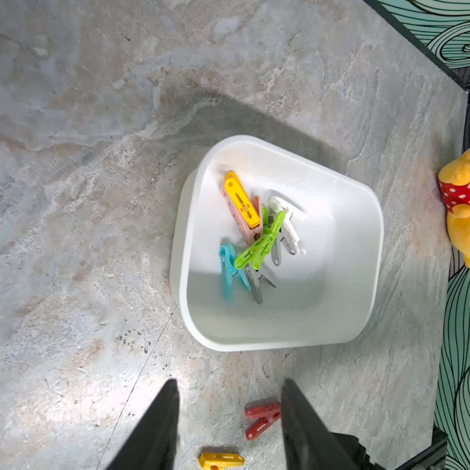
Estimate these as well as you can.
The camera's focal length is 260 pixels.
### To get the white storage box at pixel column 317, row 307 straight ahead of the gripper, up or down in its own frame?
Down

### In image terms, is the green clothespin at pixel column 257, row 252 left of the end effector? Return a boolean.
False

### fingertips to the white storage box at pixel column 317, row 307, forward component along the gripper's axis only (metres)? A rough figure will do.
0.21 m

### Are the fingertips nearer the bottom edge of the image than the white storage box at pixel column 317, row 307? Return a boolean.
True

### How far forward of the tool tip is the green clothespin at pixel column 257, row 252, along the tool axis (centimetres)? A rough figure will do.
18 cm

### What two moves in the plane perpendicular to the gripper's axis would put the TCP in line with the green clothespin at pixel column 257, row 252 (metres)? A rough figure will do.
Right 0.03 m, down 0.05 m

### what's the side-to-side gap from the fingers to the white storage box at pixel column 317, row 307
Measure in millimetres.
Right 117 mm

